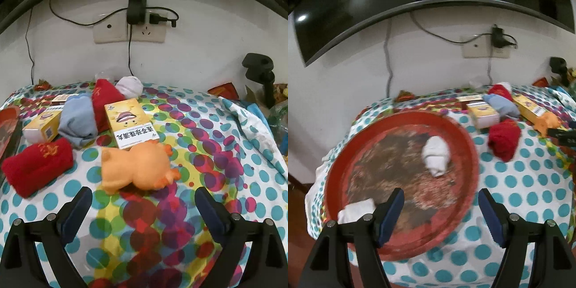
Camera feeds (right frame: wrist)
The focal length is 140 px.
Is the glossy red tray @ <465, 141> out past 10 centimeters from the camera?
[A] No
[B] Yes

B

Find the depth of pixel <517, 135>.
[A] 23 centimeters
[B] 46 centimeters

A

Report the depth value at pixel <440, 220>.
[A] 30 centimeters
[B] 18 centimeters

B

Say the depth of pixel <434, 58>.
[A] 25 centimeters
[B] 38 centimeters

B

